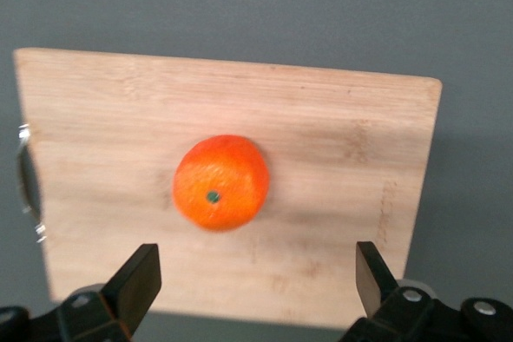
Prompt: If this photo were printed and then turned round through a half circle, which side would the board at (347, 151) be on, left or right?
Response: left

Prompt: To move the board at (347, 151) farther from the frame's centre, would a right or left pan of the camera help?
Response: left

